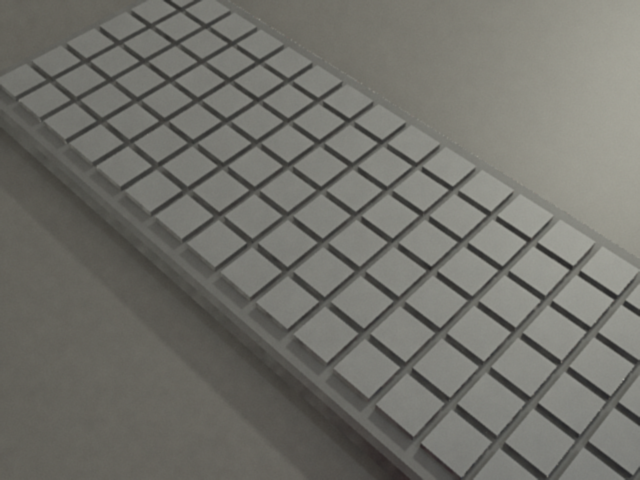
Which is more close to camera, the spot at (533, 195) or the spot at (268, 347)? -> The nearer to the camera, of the spot at (533, 195) and the spot at (268, 347), is the spot at (268, 347).
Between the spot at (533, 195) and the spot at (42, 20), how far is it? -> The vector from the spot at (42, 20) to the spot at (533, 195) has a length of 267 mm.
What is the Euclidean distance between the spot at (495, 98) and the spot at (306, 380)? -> From the spot at (495, 98) to the spot at (306, 380) it is 185 mm.
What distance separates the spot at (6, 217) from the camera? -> Measured from the camera, the spot at (6, 217) is 315 mm away.
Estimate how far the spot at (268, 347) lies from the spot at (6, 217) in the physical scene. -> In the real scene, the spot at (6, 217) and the spot at (268, 347) are separated by 132 mm, point to point.
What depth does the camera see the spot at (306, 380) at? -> From where the picture was taken, the spot at (306, 380) is about 257 mm away.
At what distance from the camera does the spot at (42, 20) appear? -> Measured from the camera, the spot at (42, 20) is 398 mm away.
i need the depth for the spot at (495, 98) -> The distance from the camera to the spot at (495, 98) comes out to 369 mm.
